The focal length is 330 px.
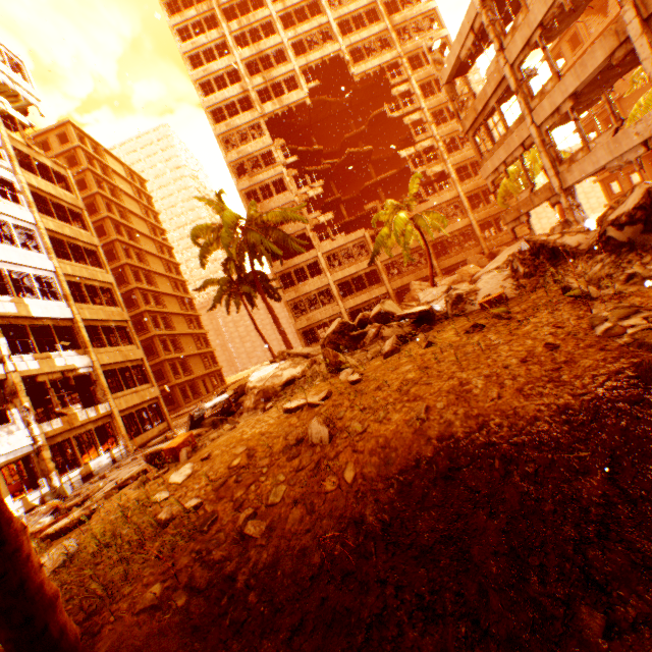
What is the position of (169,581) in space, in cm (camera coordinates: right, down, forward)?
(-185, 302, 386)

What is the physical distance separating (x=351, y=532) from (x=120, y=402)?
2076cm

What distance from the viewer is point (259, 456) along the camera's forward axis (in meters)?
5.53

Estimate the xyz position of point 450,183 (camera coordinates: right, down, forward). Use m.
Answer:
(12.29, -13.99, 32.09)

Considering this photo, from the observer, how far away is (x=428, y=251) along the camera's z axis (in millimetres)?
20828

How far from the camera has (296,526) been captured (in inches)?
158

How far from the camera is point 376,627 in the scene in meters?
2.91

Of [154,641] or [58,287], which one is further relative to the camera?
[58,287]

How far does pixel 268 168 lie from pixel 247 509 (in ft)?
111

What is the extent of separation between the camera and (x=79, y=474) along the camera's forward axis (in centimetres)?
1568

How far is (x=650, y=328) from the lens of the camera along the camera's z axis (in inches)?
152

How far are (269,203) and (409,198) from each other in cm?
1626

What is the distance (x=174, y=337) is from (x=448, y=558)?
44191 mm

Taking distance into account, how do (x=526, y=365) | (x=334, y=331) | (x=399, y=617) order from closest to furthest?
(x=399, y=617), (x=526, y=365), (x=334, y=331)

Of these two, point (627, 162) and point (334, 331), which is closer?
point (334, 331)

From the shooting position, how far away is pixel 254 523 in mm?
4238

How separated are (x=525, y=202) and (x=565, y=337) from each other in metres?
15.8

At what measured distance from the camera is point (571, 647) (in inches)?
94.6

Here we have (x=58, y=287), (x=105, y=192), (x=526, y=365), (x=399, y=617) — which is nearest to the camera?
(x=399, y=617)

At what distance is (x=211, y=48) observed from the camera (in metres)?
32.9

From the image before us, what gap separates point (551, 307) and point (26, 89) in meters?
35.4

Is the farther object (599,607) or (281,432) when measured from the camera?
(281,432)

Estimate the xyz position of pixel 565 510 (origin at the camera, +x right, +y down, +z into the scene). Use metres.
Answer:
(2.21, 1.70, 3.00)
